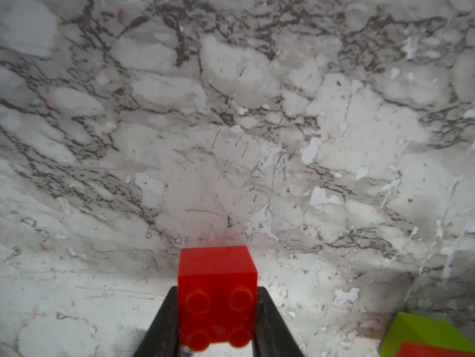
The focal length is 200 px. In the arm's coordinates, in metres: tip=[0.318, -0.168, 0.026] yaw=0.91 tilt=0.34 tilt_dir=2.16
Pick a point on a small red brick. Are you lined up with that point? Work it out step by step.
Small red brick: pixel (217, 278)
Going straight down, the gripper lands at: (213, 295)
Offset right in the picture ≈ 0.000 m
Offset up in the picture ≈ 0.019 m
Picture right, in the arm's axes = (cos(yaw), sin(yaw)) = (cos(0.91), sin(0.91)) = (0.614, 0.790)
Picture up, in the arm's axes = (-sin(yaw), cos(yaw)) = (-0.790, 0.614)
Move = offset right × picture right + offset up × picture up = 0.000 × (0.614, 0.790) + 0.019 × (-0.790, 0.614) = (-0.015, 0.012) m
New position = tip + move = (0.318, -0.168) + (-0.015, 0.012) = (0.303, -0.156) m
Length of the move = √((-0.015)² + 0.012²) = 0.019 m
Lined up (within 0.02 m)? 0.019 < 0.02, so yes
